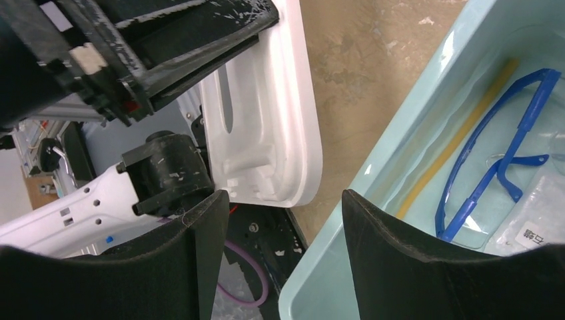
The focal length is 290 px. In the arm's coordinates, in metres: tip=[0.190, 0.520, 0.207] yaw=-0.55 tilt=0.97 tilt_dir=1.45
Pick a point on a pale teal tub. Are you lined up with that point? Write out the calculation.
Pale teal tub: pixel (528, 31)
Going straight down, the gripper lands at: (300, 190)
Offset right in the image ~ 0.121 m
Offset up in the image ~ 0.114 m
Image right, in the arm's axes = (cos(yaw), sin(yaw)) = (cos(-0.55), sin(-0.55)) = (0.853, -0.523)
Image up, in the arm's axes = (-sin(yaw), cos(yaw)) = (0.523, 0.853)
Move = offset right * image right + offset up * image up = 0.121 * (0.853, -0.523) + 0.114 * (0.523, 0.853) = (0.163, 0.034) m
Target = tip + move = (0.190, 0.520) + (0.163, 0.034) = (0.353, 0.554) m
Distance to move = sqrt(0.163**2 + 0.034**2) = 0.167 m
Lined up (within 0.02 m)? 0.167 >= 0.02, so no
